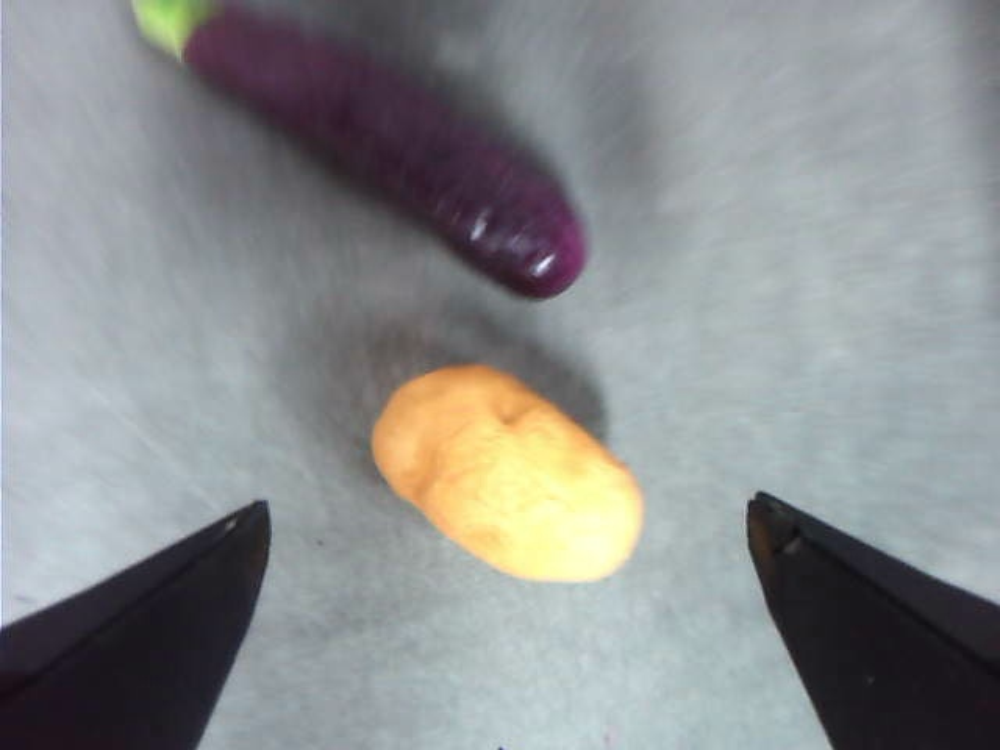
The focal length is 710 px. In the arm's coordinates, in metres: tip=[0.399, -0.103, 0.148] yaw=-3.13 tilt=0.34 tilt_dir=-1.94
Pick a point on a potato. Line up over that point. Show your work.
Potato: at (510, 474)
Where the gripper would land: (476, 454)
Gap right in the picture ~ 0.010 m
Gap up in the picture ~ -0.006 m
Picture right, in the arm's axes = (cos(yaw), sin(yaw)) = (cos(-3.13), sin(-3.13)) = (-1.000, -0.012)
Picture up, in the arm's axes = (-sin(yaw), cos(yaw)) = (0.012, -1.000)
Move = gap right * picture right + gap up * picture up = 0.010 * (-1.000, -0.012) + (-0.006) * (0.012, -1.000) = (-0.010, 0.006) m
New position = tip + move = (0.399, -0.103) + (-0.010, 0.006) = (0.389, -0.097) m
Distance to move = sqrt((-0.010)**2 + 0.006**2) = 0.012 m
Lined up before moving (within 0.02 m)? 0.012 < 0.02, so yes
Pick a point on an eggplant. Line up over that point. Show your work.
Eggplant: at (392, 139)
Where the gripper would land: (476, 454)
Gap right in the picture ~ -0.024 m
Gap up in the picture ~ 0.098 m
Picture right, in the arm's axes = (cos(yaw), sin(yaw)) = (cos(-3.13), sin(-3.13)) = (-1.000, -0.012)
Picture up, in the arm's axes = (-sin(yaw), cos(yaw)) = (0.012, -1.000)
Move = gap right * picture right + gap up * picture up = -0.024 * (-1.000, -0.012) + 0.098 * (0.012, -1.000) = (0.025, -0.098) m
New position = tip + move = (0.399, -0.103) + (0.025, -0.098) = (0.424, -0.201) m
Distance to move = sqrt(0.025**2 + (-0.098)**2) = 0.101 m
Lined up before moving (within 0.02 m)? 0.101 >= 0.02, so no
